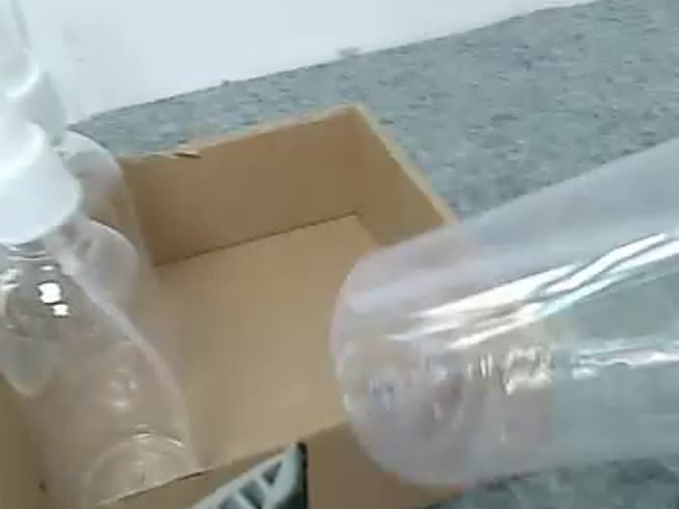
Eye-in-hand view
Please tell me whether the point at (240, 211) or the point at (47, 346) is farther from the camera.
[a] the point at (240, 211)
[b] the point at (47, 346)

[a] the point at (240, 211)

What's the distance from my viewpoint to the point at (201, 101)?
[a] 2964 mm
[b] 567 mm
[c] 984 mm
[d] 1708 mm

[b] 567 mm

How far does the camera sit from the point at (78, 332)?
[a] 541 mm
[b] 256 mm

[b] 256 mm

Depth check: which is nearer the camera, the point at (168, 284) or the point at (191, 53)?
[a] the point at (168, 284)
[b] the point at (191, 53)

[a] the point at (168, 284)

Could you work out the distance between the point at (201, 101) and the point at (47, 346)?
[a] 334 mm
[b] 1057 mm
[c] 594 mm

[a] 334 mm

